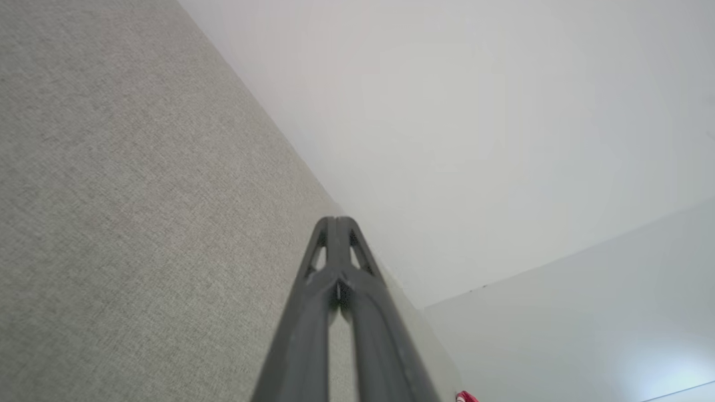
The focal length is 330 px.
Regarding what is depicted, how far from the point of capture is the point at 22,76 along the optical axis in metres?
0.159

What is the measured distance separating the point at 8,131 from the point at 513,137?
2.236ft

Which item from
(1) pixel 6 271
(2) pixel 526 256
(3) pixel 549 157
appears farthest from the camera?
(2) pixel 526 256

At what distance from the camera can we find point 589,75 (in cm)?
55.6

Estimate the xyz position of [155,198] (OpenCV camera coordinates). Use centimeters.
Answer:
(-13.0, -0.2, 20.3)

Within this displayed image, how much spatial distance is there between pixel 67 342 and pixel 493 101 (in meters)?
0.632

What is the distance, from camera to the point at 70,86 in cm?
18.2

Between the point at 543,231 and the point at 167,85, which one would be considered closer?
the point at 167,85

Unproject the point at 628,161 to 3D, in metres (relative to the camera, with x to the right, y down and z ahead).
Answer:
(0.538, -0.078, 0.660)

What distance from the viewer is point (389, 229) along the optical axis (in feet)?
2.525

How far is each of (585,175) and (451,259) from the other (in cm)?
33.7

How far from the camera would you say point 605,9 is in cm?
48.7

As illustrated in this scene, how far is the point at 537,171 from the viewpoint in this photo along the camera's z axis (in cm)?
67.6

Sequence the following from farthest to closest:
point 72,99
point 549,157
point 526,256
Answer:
1. point 526,256
2. point 549,157
3. point 72,99

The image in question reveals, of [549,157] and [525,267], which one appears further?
[525,267]

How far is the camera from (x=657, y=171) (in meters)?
0.677

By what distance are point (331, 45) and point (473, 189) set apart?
40.8cm

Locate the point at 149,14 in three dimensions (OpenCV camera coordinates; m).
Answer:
(-0.198, -0.178, 0.284)

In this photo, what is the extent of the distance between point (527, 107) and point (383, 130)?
0.862 ft

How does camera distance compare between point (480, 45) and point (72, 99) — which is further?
point (480, 45)

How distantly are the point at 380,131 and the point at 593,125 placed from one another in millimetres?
394

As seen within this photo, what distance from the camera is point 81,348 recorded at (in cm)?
14.5

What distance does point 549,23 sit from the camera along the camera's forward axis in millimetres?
508
